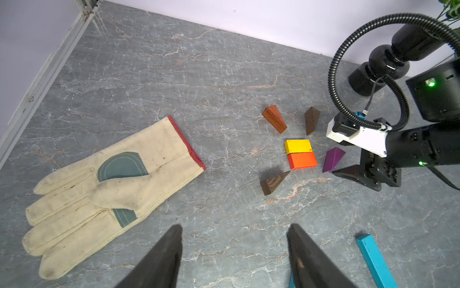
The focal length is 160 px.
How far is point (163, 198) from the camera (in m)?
0.270
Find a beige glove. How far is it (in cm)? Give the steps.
Position in the image: (112, 189)
Edges: (80, 160), (128, 229)
Size in the image = √((128 - 80)² + (229 - 160)²) = 84 px
Actual size ≈ 13.5 cm
Depth = focal length · actual size / size in the image = 160 · 13.5 / 84 = 25.7 cm
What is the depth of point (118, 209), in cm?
25.1
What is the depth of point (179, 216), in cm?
27.6
